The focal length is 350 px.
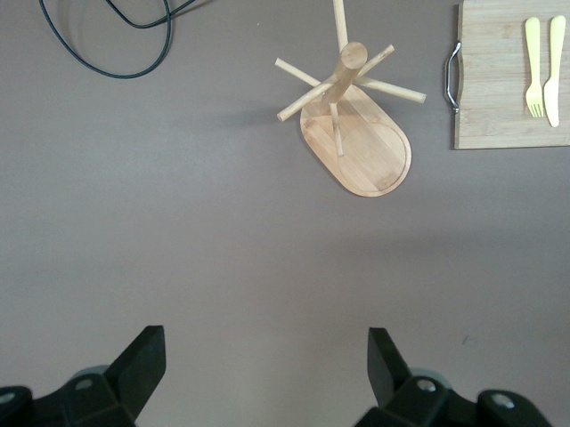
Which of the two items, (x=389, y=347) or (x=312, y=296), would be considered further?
(x=312, y=296)

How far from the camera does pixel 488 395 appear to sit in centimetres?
10.0

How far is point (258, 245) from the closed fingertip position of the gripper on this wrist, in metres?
0.47

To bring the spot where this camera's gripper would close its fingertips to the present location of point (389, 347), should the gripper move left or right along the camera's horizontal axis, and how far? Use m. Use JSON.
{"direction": "right", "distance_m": 0.049}

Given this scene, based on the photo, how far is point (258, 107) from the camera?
60.3 centimetres

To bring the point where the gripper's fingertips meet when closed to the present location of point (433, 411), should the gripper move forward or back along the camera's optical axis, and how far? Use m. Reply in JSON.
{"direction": "back", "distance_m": 0.071}

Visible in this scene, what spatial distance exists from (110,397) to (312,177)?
542 millimetres

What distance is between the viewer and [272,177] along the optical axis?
2.030 ft

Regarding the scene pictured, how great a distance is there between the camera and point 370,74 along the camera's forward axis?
0.59 metres

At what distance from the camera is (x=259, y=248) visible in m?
0.64

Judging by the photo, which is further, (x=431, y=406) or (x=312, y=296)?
(x=312, y=296)

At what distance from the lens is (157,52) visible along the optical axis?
0.59 metres

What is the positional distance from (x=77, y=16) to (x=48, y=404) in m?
0.69

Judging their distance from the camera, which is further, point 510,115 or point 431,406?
point 510,115

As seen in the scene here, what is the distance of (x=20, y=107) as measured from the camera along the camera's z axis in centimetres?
60.9

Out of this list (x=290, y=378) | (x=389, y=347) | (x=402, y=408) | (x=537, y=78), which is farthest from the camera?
(x=290, y=378)

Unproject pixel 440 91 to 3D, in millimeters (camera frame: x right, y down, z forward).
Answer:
(264, -219, 593)

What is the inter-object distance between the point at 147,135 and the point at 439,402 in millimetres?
625

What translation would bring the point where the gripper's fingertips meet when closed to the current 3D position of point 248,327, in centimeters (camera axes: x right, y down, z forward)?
(-6.4, 14.9, 49.4)

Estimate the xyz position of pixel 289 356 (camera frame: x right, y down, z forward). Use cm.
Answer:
(0.2, 26.9, 66.5)

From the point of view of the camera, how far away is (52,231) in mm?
639

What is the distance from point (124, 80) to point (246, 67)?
0.708 ft

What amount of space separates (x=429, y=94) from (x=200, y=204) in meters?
0.45

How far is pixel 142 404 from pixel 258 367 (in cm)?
58.8

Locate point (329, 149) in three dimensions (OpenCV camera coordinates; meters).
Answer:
(0.073, -0.117, 0.600)

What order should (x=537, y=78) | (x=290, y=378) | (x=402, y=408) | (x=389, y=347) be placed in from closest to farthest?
(x=402, y=408) → (x=389, y=347) → (x=537, y=78) → (x=290, y=378)

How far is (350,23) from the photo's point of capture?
1.907ft
